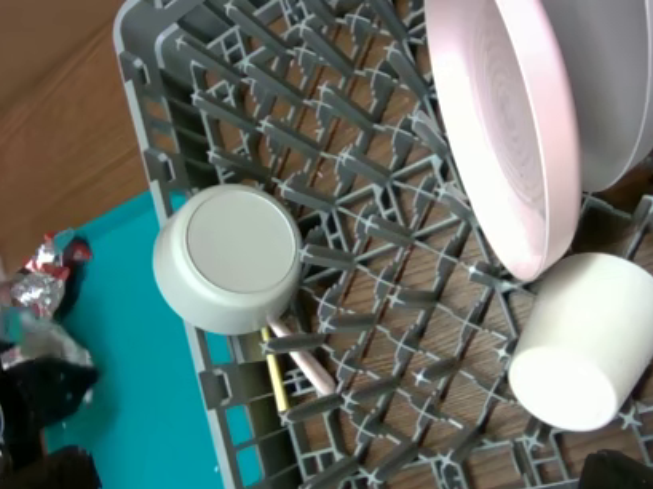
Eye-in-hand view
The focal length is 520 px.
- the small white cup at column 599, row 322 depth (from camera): 27 cm
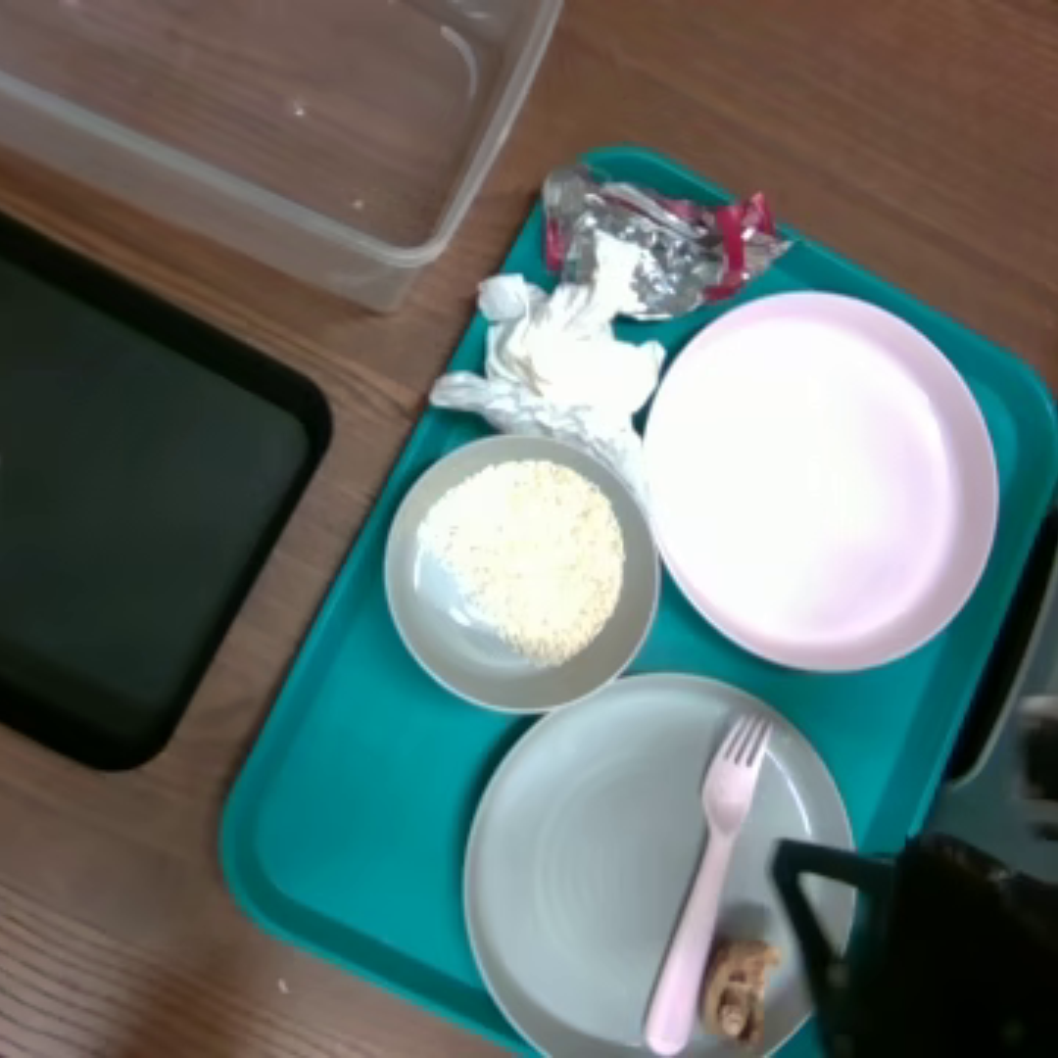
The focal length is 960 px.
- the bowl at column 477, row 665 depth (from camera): 44 cm
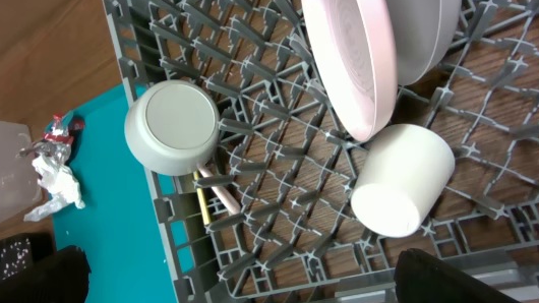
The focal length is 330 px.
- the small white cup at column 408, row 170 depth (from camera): 27 cm
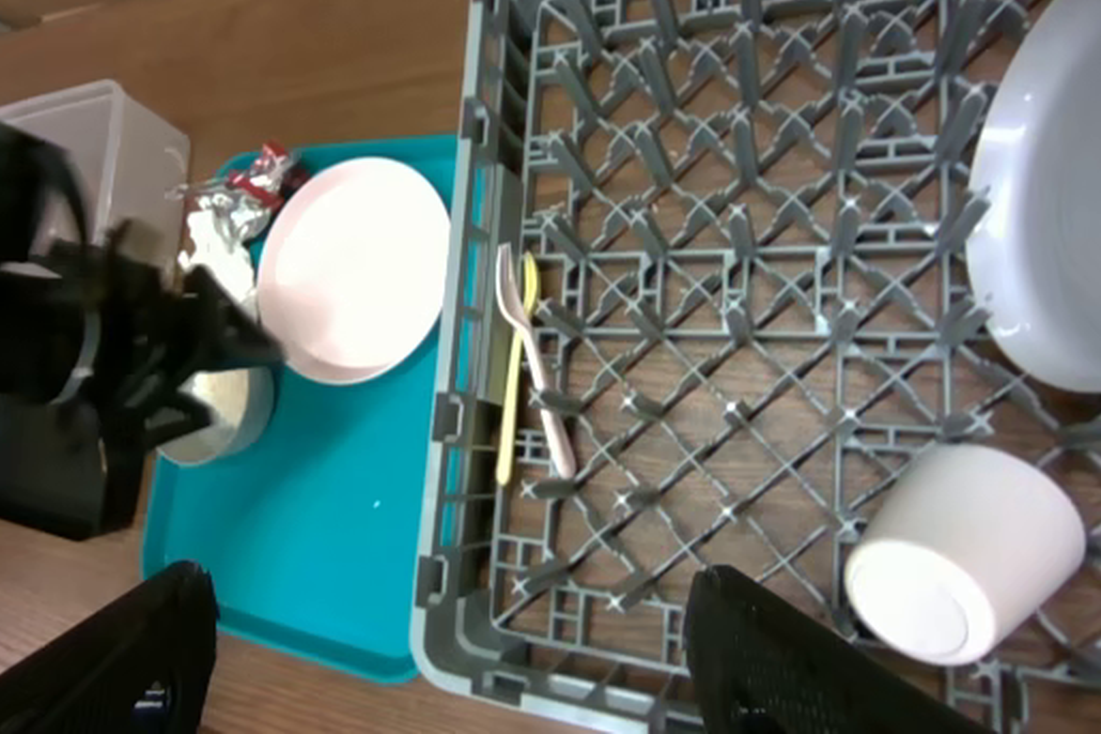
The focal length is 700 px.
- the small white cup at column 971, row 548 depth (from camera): 28 cm
